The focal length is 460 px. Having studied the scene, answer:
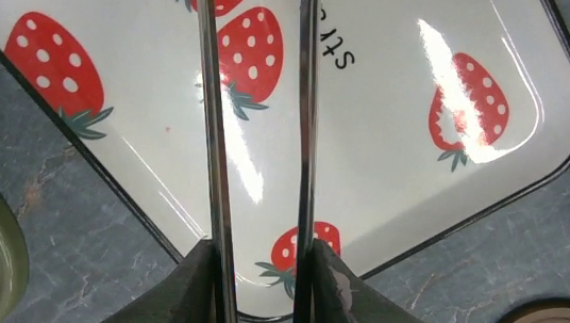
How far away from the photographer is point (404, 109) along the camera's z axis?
279 mm

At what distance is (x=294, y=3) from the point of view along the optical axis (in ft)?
0.857

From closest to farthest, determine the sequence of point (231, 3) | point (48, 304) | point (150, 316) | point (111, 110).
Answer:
point (150, 316) → point (231, 3) → point (111, 110) → point (48, 304)

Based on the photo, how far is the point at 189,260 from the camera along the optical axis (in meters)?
0.116

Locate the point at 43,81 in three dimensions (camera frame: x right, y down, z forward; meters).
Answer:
(-0.145, -0.048, 0.272)

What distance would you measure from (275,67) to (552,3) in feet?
0.485

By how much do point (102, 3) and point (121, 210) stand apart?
133 millimetres

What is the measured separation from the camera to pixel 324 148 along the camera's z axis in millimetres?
289

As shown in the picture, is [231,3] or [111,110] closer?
[231,3]

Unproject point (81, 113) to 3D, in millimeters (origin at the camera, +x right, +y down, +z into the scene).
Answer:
(-126, -29, 281)

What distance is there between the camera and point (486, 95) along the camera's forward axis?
274mm

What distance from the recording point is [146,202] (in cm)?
29.6

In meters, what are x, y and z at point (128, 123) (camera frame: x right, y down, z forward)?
(-0.099, -0.024, 0.287)

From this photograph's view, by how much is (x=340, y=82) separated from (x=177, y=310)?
21.1cm

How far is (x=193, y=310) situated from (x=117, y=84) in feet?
0.731

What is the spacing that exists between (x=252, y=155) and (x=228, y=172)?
2.0cm

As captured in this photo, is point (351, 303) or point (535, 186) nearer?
point (351, 303)

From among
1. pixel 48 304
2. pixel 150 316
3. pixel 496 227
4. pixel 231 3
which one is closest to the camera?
pixel 150 316

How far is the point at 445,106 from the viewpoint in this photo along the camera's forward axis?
277mm

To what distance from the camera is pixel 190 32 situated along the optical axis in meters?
0.268

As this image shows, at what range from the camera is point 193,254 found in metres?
0.123

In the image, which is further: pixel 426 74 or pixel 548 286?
pixel 548 286

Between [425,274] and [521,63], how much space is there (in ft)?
0.489
